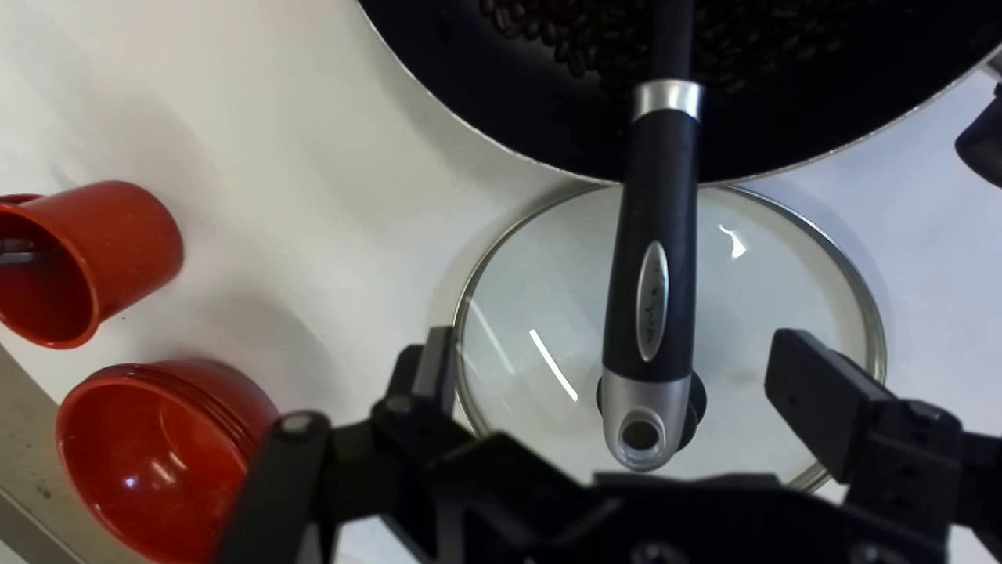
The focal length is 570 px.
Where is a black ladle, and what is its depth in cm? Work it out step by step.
Location: (658, 211)
Endpoints: (616, 235), (696, 236)
Apparent size = sqrt((696 - 616)**2 + (236 - 235)**2) = 80 px
Real size ~ 2.6 cm
Distance = focal length * real size / apparent size = 570 * 2.6 / 80 = 18.5 cm
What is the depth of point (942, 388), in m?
0.320
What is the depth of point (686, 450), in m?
0.370
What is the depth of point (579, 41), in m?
0.291
